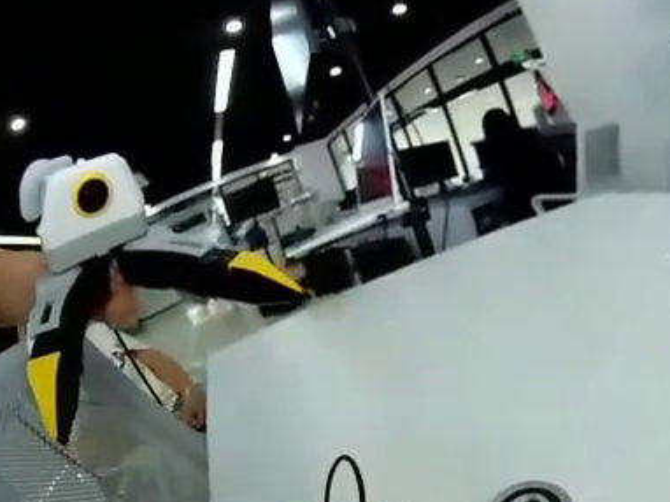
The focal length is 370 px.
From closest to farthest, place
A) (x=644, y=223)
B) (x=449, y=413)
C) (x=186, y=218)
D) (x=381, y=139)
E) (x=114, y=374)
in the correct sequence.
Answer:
(x=449, y=413)
(x=114, y=374)
(x=644, y=223)
(x=381, y=139)
(x=186, y=218)

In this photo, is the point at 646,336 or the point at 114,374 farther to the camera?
the point at 114,374

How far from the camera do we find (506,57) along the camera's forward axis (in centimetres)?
292.5

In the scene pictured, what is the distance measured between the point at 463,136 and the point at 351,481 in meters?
4.087

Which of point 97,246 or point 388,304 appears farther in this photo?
point 388,304

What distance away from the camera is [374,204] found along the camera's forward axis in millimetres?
868

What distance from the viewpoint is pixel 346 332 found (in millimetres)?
477

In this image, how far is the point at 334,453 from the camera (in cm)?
23.5

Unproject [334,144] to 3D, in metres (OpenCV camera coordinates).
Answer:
(-0.029, -1.514, 5.127)

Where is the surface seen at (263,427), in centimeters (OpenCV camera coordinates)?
(-6.7, 15.6, 30.4)

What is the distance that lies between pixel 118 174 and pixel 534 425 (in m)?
0.316

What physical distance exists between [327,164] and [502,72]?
2.762 meters

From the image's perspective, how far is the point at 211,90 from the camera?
3.293m

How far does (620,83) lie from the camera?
5.403 ft

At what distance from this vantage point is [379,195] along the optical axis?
0.843 m

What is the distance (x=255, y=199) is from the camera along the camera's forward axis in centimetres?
358.9

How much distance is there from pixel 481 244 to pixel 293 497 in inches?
25.24

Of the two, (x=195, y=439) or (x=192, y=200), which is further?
(x=192, y=200)

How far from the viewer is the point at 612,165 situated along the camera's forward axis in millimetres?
1490

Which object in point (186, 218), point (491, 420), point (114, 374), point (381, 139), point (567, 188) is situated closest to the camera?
point (491, 420)

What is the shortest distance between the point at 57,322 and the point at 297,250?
23.36 inches

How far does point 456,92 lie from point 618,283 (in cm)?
387.6

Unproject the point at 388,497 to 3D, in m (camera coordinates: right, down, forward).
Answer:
(0.029, 0.139, 0.176)
